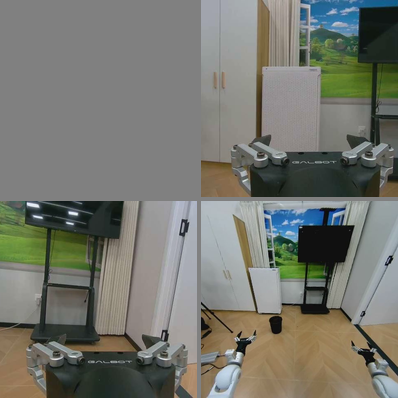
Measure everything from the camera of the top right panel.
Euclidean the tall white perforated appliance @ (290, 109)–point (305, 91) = 0.2 m
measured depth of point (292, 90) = 1.5 m
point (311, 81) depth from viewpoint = 1.5 m
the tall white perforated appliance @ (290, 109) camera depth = 1.5 m
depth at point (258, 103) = 1.6 m
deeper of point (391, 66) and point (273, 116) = Point (391, 66)
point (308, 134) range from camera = 1.5 m
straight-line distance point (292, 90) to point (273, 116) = 0.3 m
